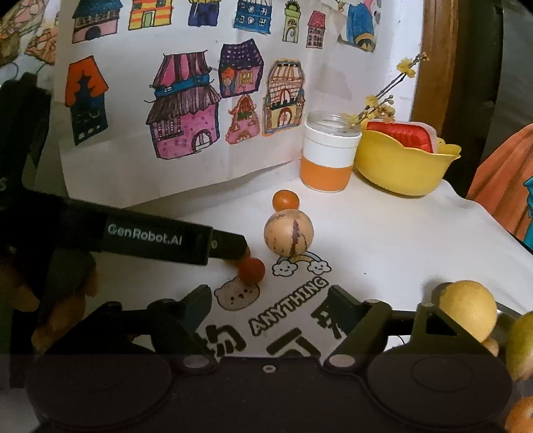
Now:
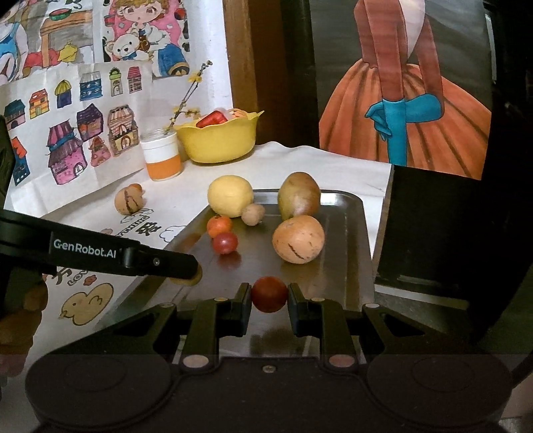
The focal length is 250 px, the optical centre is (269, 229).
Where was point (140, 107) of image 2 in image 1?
[313, 72]
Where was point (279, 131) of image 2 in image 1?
hidden
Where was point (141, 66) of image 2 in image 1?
[327, 16]
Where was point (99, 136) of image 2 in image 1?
[250, 95]
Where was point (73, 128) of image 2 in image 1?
[211, 69]
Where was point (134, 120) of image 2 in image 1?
[303, 88]
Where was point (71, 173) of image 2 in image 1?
[187, 143]
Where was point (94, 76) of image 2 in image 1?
[262, 0]
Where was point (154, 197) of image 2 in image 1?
[319, 227]
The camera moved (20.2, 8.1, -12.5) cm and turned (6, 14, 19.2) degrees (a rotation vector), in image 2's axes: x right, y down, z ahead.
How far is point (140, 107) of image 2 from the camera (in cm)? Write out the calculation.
In image 1: (313, 72)
Lens distortion: too large to triangulate
Depth ≈ 45.2 cm
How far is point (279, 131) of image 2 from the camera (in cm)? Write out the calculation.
In image 1: hidden, so can't triangulate
Depth ≈ 74.2 cm
